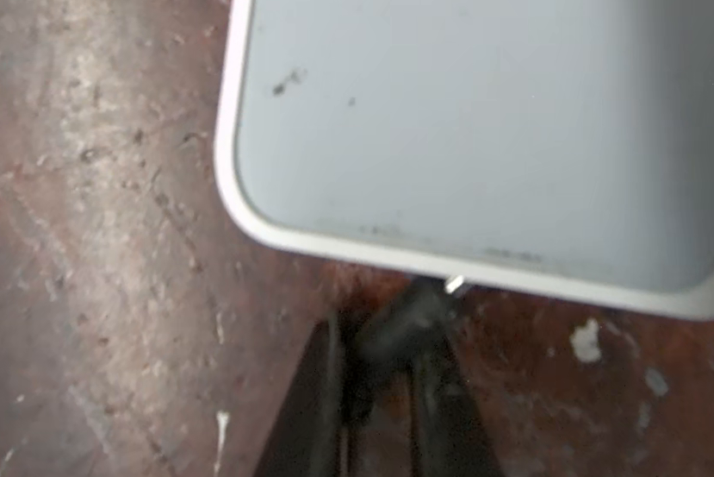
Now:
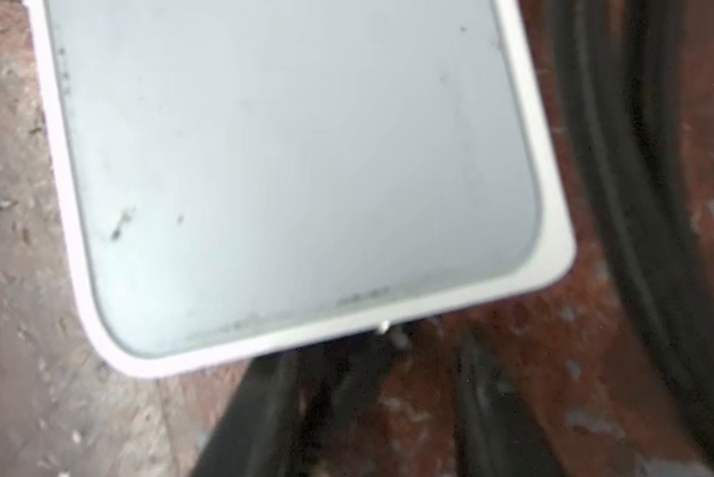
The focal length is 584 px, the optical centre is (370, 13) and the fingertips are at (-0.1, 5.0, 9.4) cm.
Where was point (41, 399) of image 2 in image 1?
[205, 336]
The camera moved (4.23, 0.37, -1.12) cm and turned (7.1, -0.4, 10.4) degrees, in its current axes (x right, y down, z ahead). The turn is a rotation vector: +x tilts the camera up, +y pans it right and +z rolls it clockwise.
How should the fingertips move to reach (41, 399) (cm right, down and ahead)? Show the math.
In image 1: (205, 336)
Lens distortion: small
Corrected for the turn = (205, 336) rotated by (-7.1, 0.4, -10.4) degrees = (268, 464)
Parallax in x = 268 - 41 = 227 px
Pixels from centre = 268 - 370 = -102 px
Depth = (focal length * move right - pixels from centre * move ahead) / parallax = (584 * 4.23 - (-102) * (-1.12)) / 227 = (2470.32 - 114.24) / 227 = 2356.08 / 227 = 10.4 cm
Right of the camera: about -5.9 cm
Down from the camera: about 6.4 cm
From the fingertips = (right, down, depth) - fingertips = (-5.9, 6.4, 10.4) - (-0.1, 5.0, 9.4) = (-5.8, 1.4, 1.0) cm
Between the fingers? no
